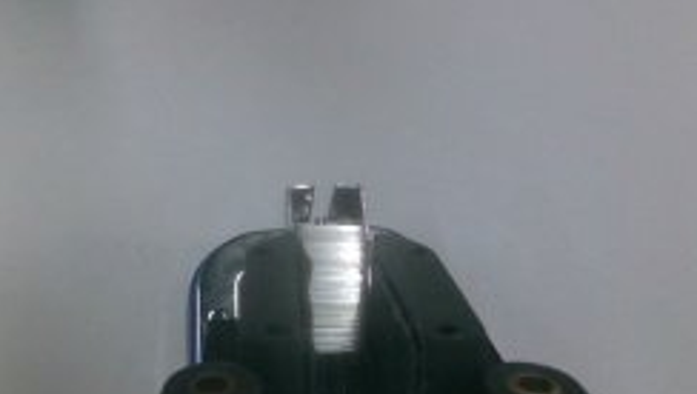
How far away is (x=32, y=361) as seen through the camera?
13.3 centimetres

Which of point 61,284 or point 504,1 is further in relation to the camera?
point 504,1

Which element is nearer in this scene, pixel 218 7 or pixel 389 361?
pixel 389 361

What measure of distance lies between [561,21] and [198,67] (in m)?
0.116

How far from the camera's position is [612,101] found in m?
0.196

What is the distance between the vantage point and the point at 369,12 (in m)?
0.204

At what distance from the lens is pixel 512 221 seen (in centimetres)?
16.9

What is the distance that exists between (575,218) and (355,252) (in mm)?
95

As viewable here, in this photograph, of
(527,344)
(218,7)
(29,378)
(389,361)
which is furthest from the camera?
(218,7)

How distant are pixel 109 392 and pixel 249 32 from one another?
0.115m

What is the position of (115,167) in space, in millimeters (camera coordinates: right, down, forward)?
(-63, -8, 163)

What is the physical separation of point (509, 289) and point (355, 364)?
0.077 m

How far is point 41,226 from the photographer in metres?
0.151

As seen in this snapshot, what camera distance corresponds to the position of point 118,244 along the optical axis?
0.151 meters

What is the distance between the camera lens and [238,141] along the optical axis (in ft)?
0.563

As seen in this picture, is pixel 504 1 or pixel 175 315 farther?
pixel 504 1

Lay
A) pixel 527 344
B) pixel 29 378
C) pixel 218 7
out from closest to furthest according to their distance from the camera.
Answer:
1. pixel 29 378
2. pixel 527 344
3. pixel 218 7

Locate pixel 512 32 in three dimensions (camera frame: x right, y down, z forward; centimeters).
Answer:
(5.1, -5.1, 20.6)

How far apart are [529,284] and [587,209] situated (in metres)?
0.029

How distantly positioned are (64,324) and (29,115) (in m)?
0.065

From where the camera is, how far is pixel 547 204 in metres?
0.173

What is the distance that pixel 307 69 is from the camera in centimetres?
18.8

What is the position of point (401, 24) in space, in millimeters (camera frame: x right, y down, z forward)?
(16, -54, 202)
